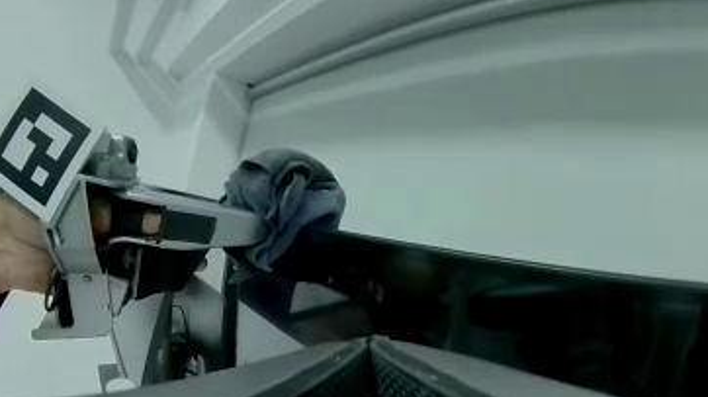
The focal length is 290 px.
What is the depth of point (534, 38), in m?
0.544
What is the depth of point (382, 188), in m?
0.736
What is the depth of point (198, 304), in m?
0.703
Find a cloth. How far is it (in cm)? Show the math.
Pixel: (290, 198)
Edges: (249, 159), (301, 241)
Span in pixels = √((301 - 249)² + (241 - 159)²) = 97 px
Real span ≈ 7.6 cm
Depth = focal length · real span / span in pixels = 290 · 7.6 / 97 = 22.7 cm
